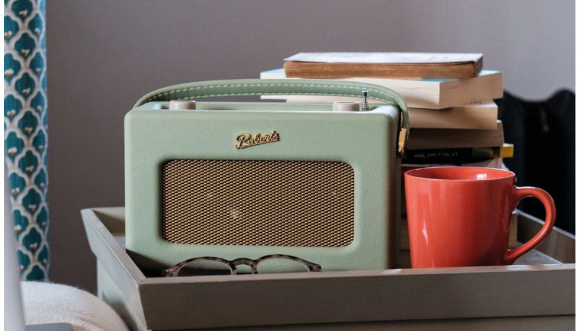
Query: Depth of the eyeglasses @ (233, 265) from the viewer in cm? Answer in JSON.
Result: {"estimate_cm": 94.7}
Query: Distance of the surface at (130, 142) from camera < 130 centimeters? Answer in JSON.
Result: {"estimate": true}
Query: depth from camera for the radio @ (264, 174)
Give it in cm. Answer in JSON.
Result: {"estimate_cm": 93.7}
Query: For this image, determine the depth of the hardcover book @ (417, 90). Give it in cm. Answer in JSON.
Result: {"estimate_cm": 108.0}
